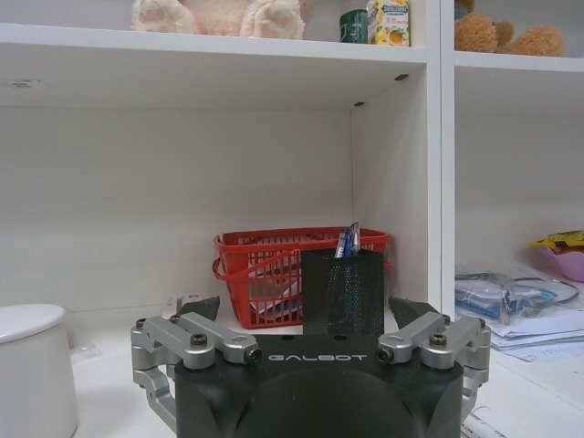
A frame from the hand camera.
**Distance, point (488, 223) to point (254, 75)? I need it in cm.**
56.6 centimetres

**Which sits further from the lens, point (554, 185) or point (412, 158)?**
point (554, 185)

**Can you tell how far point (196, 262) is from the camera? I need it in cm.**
60.7 centimetres

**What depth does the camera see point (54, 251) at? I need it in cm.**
56.0 centimetres

